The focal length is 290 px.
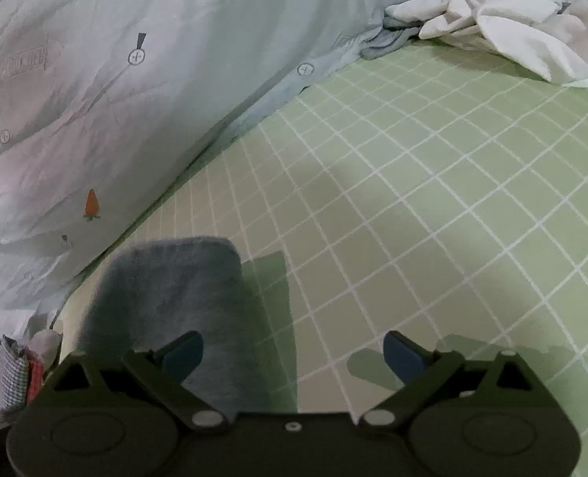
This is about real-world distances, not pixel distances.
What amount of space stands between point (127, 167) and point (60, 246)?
0.184m

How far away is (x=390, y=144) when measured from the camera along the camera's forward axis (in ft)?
0.825

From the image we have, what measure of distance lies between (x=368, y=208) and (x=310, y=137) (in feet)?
0.453

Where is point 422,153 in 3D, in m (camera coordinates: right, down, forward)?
(0.109, -0.074, 0.226)

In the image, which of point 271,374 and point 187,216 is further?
point 187,216

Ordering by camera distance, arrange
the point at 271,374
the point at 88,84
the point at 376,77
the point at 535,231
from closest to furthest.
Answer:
the point at 535,231, the point at 271,374, the point at 88,84, the point at 376,77

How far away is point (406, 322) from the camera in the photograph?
0.162m

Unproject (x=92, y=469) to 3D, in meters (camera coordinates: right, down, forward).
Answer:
(-0.036, 0.039, 0.029)

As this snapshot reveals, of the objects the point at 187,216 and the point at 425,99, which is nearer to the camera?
the point at 425,99

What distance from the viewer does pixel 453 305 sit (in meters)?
0.152

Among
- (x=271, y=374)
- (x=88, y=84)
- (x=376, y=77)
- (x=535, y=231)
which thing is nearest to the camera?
(x=535, y=231)

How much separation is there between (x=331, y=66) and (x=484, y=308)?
0.392 m

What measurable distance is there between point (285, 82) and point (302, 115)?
73 millimetres

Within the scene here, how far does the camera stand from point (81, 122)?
0.272 metres

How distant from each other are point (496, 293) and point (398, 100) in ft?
0.760

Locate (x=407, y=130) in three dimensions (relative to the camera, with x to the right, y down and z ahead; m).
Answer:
(0.106, -0.103, 0.249)

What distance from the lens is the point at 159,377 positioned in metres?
0.066

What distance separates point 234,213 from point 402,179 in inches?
7.16

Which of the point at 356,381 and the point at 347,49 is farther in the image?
the point at 347,49

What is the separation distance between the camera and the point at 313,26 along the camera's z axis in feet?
1.173

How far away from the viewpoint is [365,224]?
0.218 m

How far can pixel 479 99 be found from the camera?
0.732 feet

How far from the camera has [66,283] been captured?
42.2 cm
